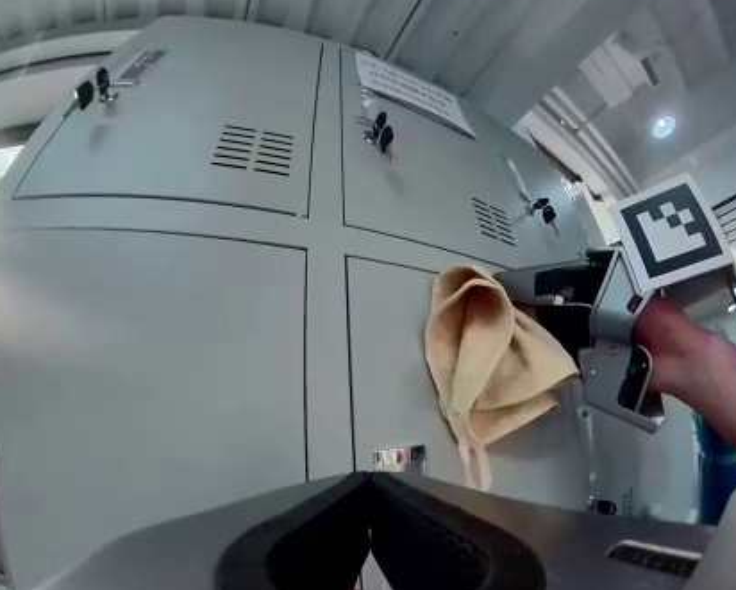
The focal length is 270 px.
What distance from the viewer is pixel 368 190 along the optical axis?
0.849 ft

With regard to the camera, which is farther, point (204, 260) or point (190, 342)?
point (204, 260)

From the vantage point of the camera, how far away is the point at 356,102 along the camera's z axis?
1.071 ft

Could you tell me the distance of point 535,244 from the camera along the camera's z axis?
372 mm

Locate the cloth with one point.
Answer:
(490,356)

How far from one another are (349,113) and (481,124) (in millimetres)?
334

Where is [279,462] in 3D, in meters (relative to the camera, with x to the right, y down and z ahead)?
(-0.052, 0.096, 0.133)

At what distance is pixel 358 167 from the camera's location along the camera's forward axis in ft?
0.880

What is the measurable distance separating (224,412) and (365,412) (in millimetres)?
89

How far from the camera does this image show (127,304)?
0.133 meters

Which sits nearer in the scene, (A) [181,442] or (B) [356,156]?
(A) [181,442]

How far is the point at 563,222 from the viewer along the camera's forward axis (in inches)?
19.01

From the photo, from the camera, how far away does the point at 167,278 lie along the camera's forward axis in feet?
0.495

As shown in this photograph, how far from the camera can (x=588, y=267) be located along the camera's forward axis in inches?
6.55

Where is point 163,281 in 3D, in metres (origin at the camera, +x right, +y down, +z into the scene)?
(-0.130, -0.013, 0.149)

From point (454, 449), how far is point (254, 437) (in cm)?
14.8

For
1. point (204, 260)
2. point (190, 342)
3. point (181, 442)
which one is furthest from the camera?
point (204, 260)

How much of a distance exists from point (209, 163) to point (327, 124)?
0.142m
